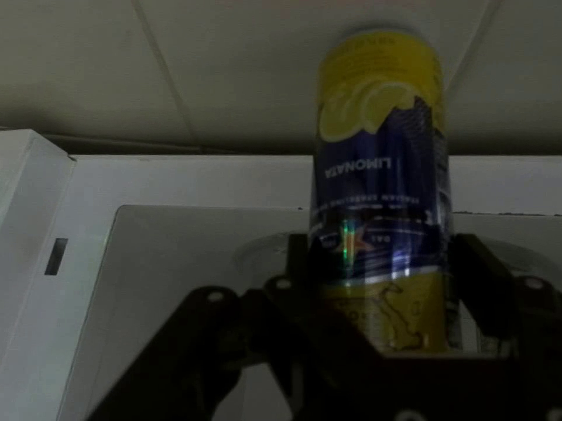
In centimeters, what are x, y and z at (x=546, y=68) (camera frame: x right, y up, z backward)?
(12.7, 6.8, -19.9)

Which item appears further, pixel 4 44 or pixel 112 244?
pixel 112 244

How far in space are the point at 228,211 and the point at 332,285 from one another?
0.464 feet

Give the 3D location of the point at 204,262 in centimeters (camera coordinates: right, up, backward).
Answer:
(-6.8, -4.7, -38.8)

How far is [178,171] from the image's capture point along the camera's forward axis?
0.286m

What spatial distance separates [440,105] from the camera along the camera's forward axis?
170 millimetres

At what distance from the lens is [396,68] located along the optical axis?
0.542ft

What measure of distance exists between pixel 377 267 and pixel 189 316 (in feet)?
0.207

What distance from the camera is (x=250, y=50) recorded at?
21.3 cm

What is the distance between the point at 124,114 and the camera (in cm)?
28.4

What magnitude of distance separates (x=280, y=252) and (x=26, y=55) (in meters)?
0.206

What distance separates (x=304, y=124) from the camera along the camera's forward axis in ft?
0.883

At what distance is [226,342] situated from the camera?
11.2 cm

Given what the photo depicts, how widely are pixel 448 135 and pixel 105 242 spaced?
225mm

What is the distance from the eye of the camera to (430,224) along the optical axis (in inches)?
5.70

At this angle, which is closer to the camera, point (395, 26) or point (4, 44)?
point (395, 26)

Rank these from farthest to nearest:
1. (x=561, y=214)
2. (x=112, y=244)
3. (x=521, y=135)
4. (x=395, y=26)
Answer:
1. (x=112, y=244)
2. (x=521, y=135)
3. (x=561, y=214)
4. (x=395, y=26)
